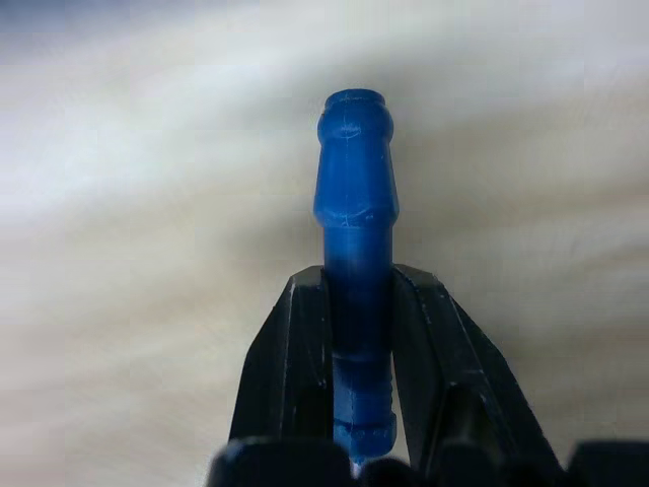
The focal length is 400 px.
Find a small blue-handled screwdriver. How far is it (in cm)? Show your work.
Pixel: (357, 205)
Opposite edges: (356, 89), (356, 463)
Span in the image = 463 - 89 = 374 px
Physical span: about 9.0 cm
Depth = focal length * physical span / span in the image = 400 * 9.0 / 374 = 9.6 cm
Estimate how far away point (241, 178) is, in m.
0.150
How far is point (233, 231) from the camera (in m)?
0.144
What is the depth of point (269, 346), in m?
0.070
